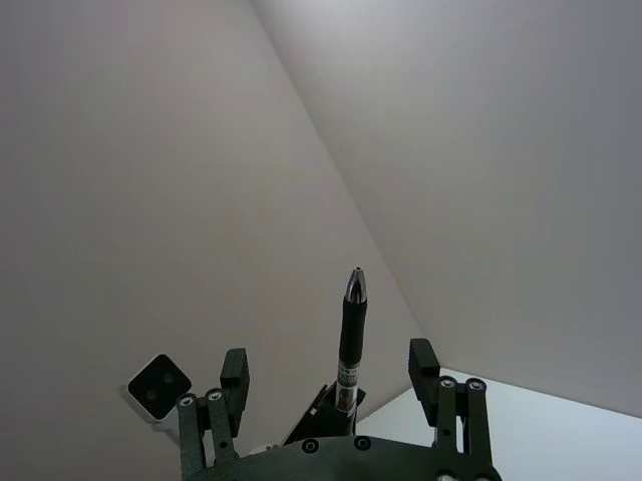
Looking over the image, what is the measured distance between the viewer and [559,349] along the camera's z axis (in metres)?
0.579

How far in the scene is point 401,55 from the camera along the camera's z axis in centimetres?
57.6

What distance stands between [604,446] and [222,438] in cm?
57.9

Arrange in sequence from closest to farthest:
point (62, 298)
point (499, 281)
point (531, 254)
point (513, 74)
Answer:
point (513, 74)
point (531, 254)
point (499, 281)
point (62, 298)

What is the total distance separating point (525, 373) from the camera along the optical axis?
672mm

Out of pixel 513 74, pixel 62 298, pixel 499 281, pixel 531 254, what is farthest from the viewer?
pixel 62 298

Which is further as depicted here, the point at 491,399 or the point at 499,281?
the point at 491,399

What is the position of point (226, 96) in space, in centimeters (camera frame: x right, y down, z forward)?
(-19.3, -30.3, 82.7)

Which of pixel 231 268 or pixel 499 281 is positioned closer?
pixel 499 281

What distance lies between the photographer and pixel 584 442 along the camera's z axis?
517mm

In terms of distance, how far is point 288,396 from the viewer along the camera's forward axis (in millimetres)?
815

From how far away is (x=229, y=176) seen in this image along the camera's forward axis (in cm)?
81.4

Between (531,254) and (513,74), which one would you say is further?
(531,254)

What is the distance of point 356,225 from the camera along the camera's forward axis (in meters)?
0.896

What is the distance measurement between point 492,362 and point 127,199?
29.88 inches

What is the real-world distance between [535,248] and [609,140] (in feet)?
0.601

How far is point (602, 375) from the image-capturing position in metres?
0.533

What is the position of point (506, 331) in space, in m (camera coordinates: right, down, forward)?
(0.319, 0.154, 0.667)

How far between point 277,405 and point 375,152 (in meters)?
0.543

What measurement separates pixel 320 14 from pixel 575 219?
1.773ft

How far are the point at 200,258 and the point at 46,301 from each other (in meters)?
0.272

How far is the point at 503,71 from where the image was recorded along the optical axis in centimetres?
45.0

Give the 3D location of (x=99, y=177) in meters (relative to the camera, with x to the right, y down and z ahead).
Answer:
(-0.410, -0.119, 0.737)
